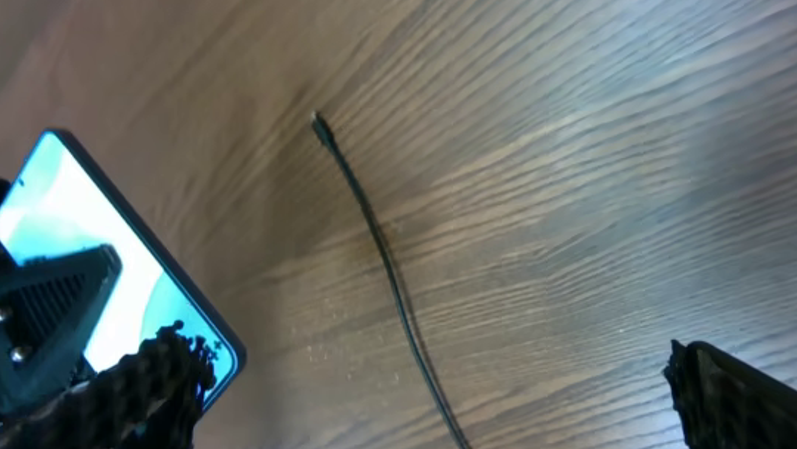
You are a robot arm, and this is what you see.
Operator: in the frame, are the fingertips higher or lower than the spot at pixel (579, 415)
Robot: higher
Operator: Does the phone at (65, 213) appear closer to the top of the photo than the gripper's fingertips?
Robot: yes
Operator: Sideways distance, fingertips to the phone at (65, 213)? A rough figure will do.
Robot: 8 in to the left
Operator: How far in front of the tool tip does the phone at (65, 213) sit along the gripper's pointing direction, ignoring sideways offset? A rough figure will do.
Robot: 5 in
